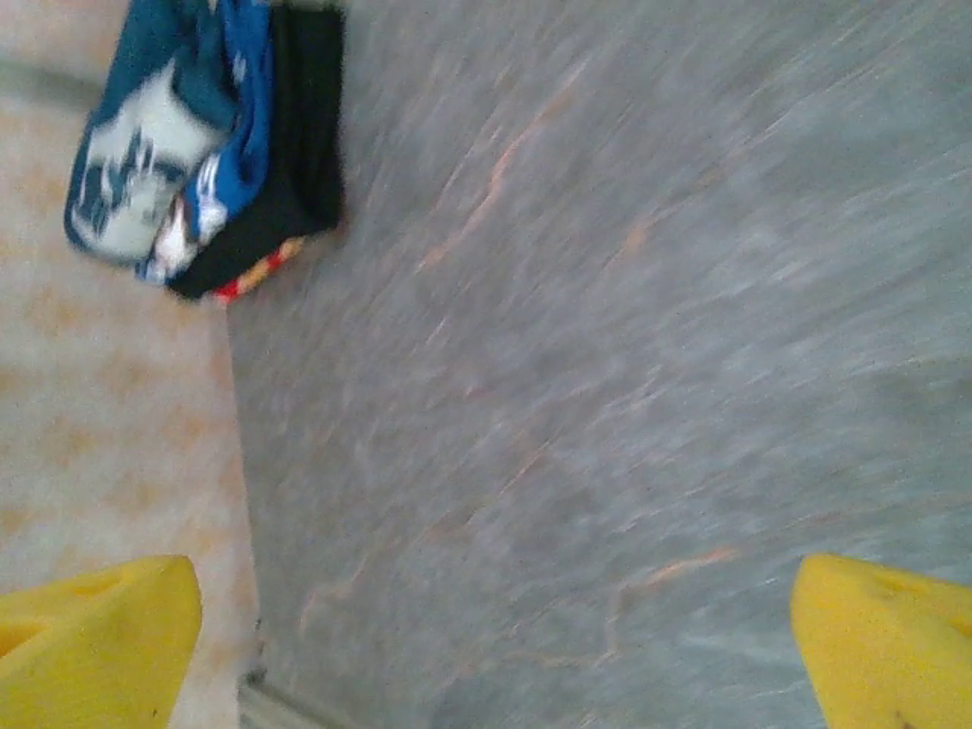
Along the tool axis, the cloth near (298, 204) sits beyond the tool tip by forty centimetres.
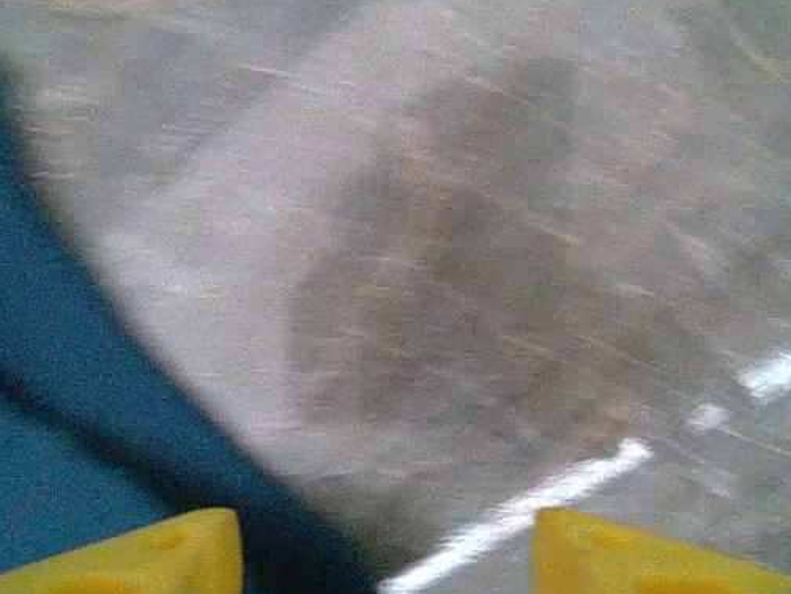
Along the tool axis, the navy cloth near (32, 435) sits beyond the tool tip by four centimetres.
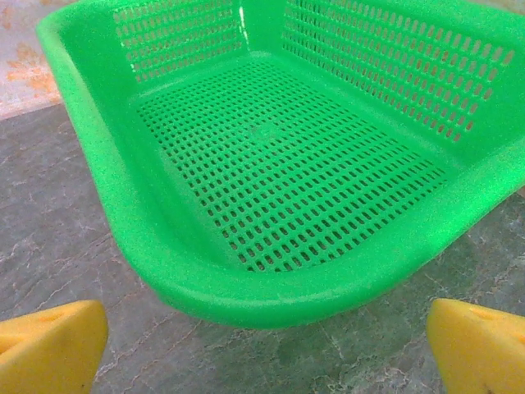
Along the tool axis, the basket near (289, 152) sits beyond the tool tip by nineteen centimetres.
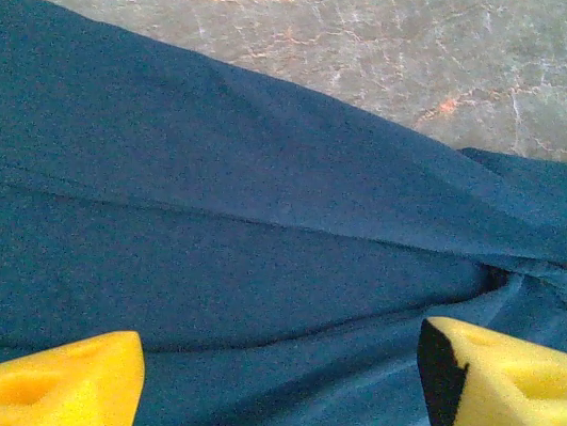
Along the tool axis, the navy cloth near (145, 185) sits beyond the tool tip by eleven centimetres.
